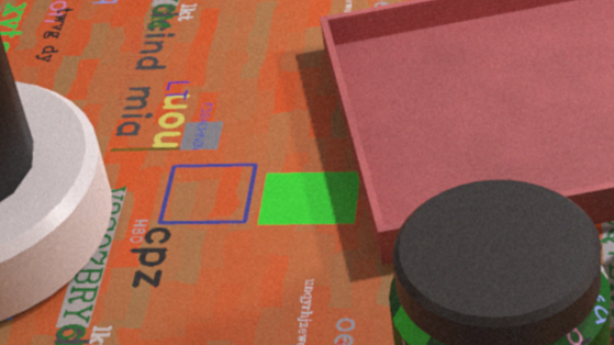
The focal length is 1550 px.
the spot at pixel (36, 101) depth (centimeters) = 62.1
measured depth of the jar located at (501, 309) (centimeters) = 42.5
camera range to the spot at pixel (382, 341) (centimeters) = 55.1
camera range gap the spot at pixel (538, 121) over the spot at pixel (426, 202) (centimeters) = 16.4
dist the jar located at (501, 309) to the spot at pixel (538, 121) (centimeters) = 21.2
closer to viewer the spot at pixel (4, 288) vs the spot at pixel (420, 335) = spot at pixel (420, 335)
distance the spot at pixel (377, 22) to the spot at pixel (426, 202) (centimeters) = 22.6
